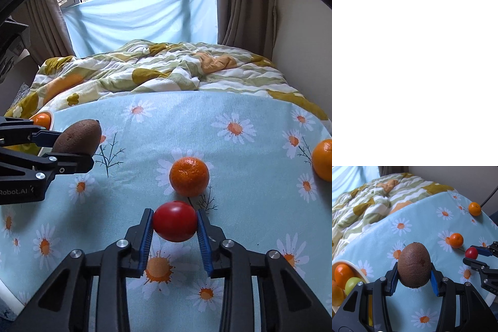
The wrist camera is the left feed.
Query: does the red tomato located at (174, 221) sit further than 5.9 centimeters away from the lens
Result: Yes.
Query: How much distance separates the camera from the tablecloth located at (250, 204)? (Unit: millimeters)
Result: The tablecloth located at (250, 204) sits about 142 millimeters away.
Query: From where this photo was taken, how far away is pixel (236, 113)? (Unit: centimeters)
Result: Approximately 21.0 centimeters.
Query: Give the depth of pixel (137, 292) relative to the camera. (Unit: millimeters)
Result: 111 millimeters from the camera.
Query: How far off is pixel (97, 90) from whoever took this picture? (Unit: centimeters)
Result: It's about 59.5 centimeters away.
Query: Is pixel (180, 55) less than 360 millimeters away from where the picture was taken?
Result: No.
